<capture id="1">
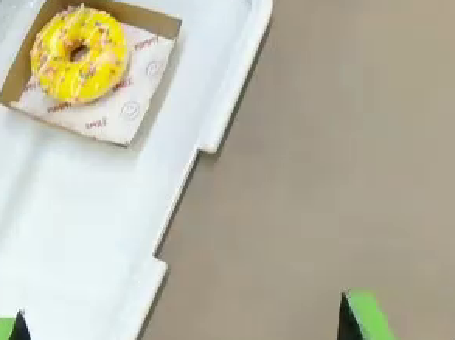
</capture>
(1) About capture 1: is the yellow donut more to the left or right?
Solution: left
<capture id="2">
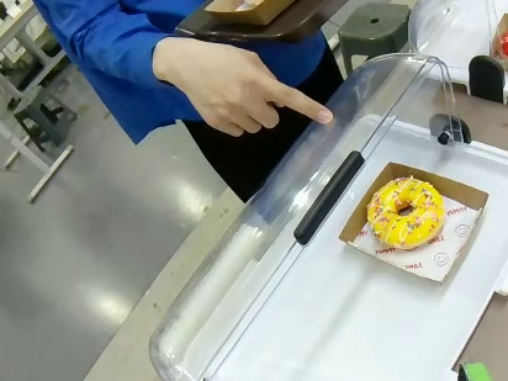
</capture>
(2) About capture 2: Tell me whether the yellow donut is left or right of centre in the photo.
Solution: right
